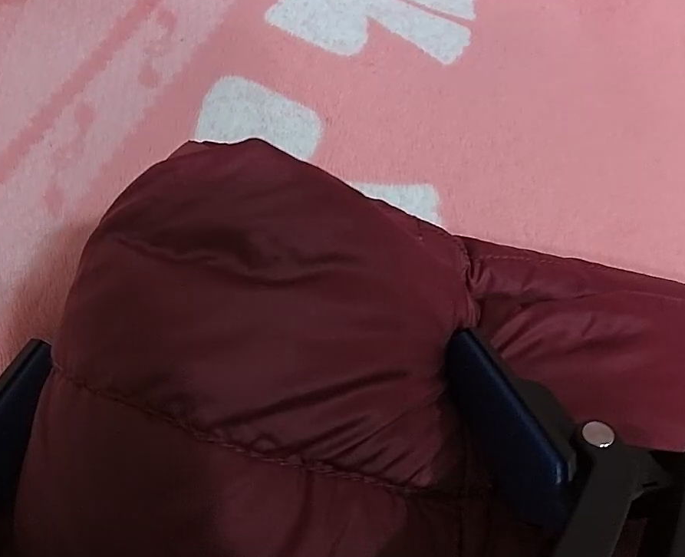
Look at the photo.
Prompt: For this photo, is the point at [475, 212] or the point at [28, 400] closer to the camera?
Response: The point at [28, 400]

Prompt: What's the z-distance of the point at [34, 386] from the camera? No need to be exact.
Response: Around 9cm

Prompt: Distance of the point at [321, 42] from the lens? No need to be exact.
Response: Around 17cm

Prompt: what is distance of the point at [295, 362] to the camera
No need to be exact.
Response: Around 9cm

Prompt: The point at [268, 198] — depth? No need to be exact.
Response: Around 10cm

